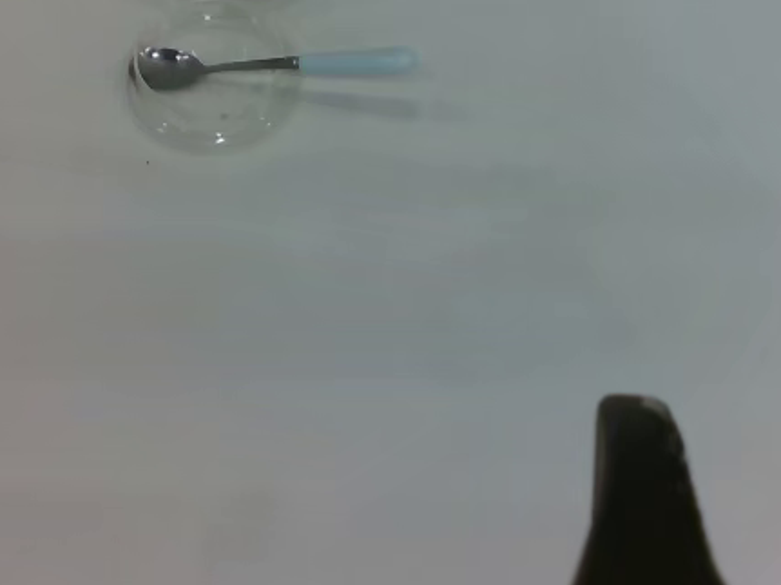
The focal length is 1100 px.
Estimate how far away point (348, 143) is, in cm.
53.9
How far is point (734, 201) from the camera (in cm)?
54.2
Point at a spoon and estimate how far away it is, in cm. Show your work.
Location: (167, 69)
Endpoints: (138, 68), (414, 68)
Size in the image = 414 - 138 = 276 px
Real size ≈ 13.7 cm
Distance = focal length × real size / size in the image = 1100 × 13.7 / 276 = 54.6 cm
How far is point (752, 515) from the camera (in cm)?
46.4
